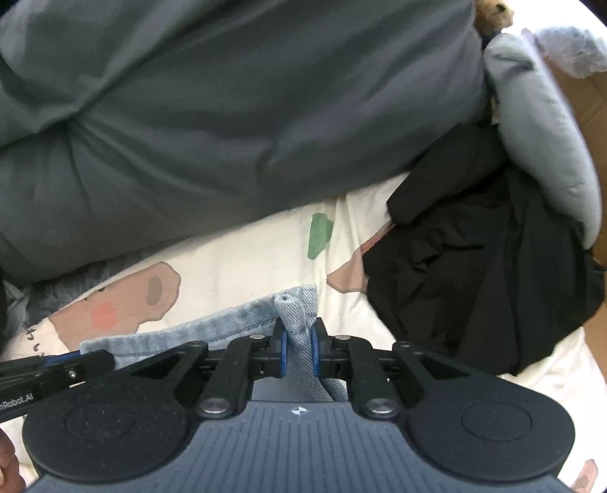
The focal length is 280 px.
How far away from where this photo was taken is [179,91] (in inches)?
6.63

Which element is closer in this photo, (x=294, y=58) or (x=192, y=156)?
(x=294, y=58)

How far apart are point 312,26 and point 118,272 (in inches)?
12.17

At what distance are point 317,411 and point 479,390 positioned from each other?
4.1cm

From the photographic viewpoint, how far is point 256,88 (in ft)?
0.584

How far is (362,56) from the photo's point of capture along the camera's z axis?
0.170m

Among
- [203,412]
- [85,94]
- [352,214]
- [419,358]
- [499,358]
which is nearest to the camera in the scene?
[203,412]

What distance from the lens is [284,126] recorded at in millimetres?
205

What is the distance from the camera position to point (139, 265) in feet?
0.897

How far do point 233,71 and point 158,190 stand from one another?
0.117 m

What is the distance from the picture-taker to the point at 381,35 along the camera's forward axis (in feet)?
0.518

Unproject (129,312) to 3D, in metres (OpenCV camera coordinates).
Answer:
(-0.174, 0.054, 0.247)

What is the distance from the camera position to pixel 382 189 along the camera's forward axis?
26.8 cm

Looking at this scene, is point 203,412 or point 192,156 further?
point 192,156

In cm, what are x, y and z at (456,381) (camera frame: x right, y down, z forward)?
(4.0, 3.1, 6.0)

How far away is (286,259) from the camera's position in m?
0.267

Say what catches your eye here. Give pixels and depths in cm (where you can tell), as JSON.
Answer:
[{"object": "big dark grey duvet", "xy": [235, 114], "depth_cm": 18.9}, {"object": "bunched denim garment", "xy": [213, 322], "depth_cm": 13.7}, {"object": "crumpled black garment", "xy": [474, 266], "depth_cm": 21.1}, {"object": "pale grey pillow", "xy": [546, 144]}]

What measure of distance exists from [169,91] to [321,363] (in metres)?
0.206
